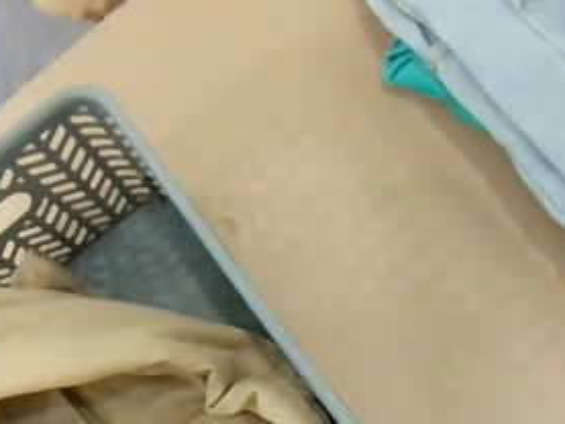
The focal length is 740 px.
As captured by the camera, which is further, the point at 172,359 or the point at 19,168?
the point at 19,168

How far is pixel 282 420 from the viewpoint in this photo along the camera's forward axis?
31.8cm

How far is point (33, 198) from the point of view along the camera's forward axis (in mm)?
390

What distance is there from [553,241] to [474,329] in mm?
70

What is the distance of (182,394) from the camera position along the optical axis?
36.6 centimetres

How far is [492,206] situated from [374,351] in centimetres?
10.9

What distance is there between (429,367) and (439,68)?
16.5cm

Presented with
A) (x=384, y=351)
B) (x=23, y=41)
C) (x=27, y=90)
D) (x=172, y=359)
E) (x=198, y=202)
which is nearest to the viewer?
(x=172, y=359)

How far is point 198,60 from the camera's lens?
49.2cm

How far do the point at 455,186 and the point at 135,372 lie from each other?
0.705ft

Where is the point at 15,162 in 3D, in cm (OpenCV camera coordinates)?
(-13.5, -2.7, 35.9)

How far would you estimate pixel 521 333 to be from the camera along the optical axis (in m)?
0.396

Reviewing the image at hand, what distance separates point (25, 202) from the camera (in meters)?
0.386

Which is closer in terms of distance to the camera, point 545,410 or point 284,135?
point 545,410

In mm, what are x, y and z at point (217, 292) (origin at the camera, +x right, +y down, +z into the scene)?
(-38, 47, 432)

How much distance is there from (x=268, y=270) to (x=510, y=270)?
0.463 feet

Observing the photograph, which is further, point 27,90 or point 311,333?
point 27,90

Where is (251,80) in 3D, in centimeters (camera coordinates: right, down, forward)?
(-2.0, -8.6, 47.8)

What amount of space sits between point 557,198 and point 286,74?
19.4 cm

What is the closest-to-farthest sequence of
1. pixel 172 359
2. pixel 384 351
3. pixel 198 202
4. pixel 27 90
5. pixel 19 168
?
pixel 172 359 → pixel 19 168 → pixel 384 351 → pixel 198 202 → pixel 27 90

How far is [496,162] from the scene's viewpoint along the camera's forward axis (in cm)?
43.0

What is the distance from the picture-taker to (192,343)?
0.343m

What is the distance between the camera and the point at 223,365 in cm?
34.3
